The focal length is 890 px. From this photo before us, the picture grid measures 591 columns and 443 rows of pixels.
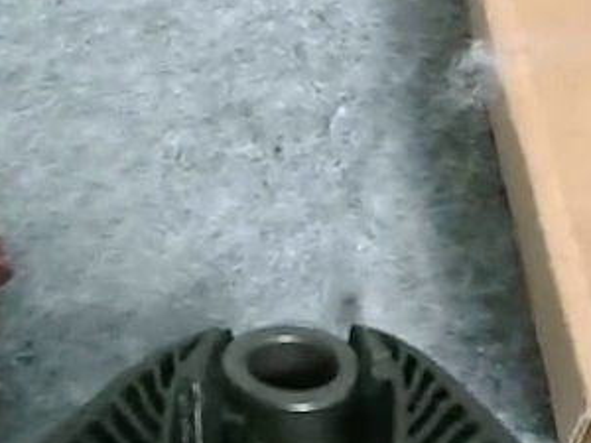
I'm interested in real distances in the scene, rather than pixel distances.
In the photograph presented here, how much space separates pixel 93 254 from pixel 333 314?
0.06 m

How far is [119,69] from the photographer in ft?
0.77

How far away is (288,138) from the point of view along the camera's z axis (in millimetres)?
219

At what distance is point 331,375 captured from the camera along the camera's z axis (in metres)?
0.13

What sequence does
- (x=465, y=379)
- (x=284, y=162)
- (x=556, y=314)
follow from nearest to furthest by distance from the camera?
1. (x=556, y=314)
2. (x=465, y=379)
3. (x=284, y=162)

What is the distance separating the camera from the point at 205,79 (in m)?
0.23

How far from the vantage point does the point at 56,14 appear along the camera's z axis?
24.7cm

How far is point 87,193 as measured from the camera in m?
0.22

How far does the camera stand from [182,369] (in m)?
0.12

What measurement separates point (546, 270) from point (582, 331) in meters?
0.02

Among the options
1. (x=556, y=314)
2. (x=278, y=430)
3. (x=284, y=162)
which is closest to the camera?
(x=278, y=430)

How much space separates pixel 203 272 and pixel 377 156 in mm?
50

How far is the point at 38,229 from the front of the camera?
218 mm

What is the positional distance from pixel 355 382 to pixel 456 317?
0.08m

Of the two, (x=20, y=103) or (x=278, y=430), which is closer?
(x=278, y=430)

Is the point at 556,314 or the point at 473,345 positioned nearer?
the point at 556,314

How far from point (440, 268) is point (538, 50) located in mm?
63

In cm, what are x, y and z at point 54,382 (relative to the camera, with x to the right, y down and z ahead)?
(-5.3, 3.5, 20.0)

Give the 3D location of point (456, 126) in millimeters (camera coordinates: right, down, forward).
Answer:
(39, -23, 213)

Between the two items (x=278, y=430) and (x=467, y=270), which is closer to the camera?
(x=278, y=430)

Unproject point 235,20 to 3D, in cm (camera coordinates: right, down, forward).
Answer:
(-1.6, -5.4, 23.7)

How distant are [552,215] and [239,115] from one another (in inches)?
3.68

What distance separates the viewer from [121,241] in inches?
8.38
